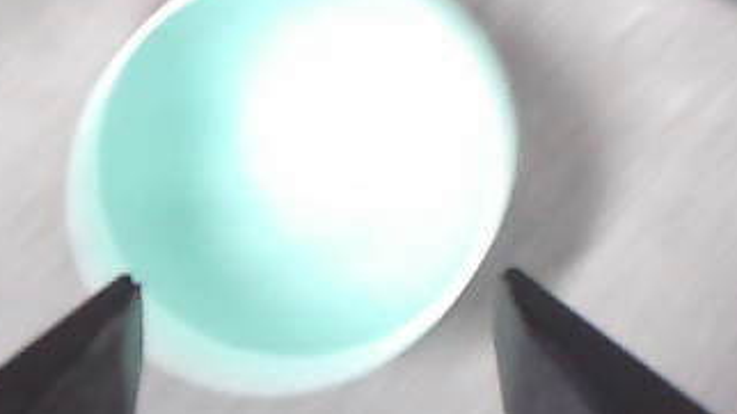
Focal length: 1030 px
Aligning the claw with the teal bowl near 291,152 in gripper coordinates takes 0.8 cm left and 7.9 cm down.
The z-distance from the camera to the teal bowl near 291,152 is 34.0 cm.
